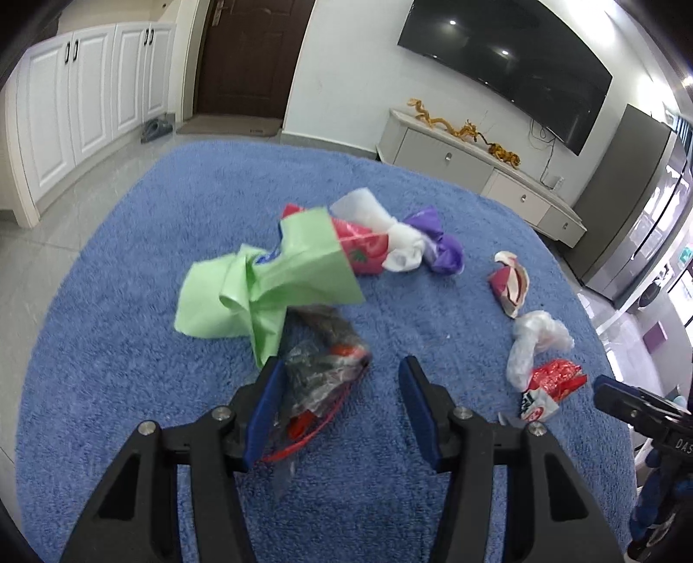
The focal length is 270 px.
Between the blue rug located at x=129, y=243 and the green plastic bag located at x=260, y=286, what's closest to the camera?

Closer: the green plastic bag

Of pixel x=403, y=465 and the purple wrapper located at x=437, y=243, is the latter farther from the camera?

Yes.

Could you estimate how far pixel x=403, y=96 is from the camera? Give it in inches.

Approximately 48.5 inches.

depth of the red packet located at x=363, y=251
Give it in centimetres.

Around 16.7 centimetres.

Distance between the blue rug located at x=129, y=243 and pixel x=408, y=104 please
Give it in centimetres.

Somewhere around 149.0 centimetres.

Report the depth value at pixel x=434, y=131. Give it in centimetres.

The camera is 116.2 centimetres from pixel x=434, y=131.

